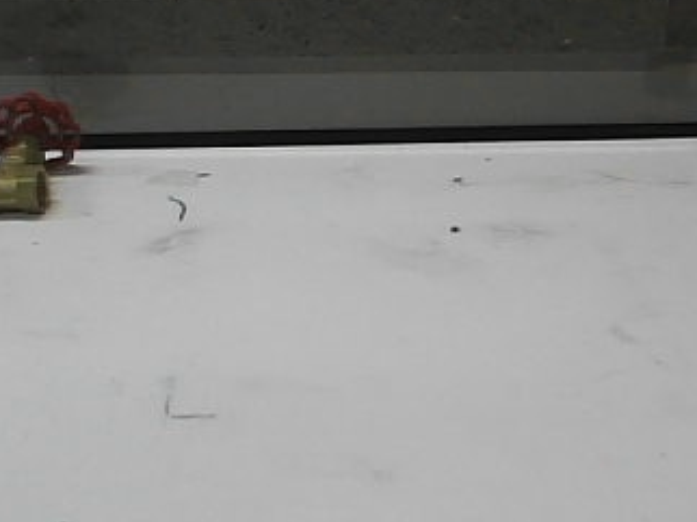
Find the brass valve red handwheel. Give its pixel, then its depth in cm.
(35, 137), 60.2 cm
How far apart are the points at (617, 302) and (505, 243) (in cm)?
7.6
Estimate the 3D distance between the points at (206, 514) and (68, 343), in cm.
13.3
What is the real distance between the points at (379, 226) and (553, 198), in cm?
9.9
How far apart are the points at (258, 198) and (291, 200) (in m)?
0.02
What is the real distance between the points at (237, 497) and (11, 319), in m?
0.17
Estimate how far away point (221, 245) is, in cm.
53.8
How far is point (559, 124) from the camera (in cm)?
66.5
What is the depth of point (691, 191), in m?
0.59
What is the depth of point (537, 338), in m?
0.45
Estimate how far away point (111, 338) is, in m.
0.46
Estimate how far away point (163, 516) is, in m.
0.35
